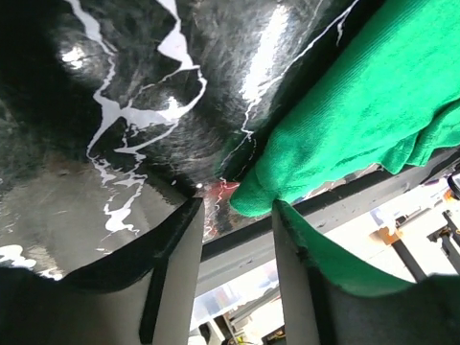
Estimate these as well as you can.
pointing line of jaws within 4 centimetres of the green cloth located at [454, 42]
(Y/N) N
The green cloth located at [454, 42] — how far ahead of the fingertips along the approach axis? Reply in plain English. That'd be 2.5 centimetres.
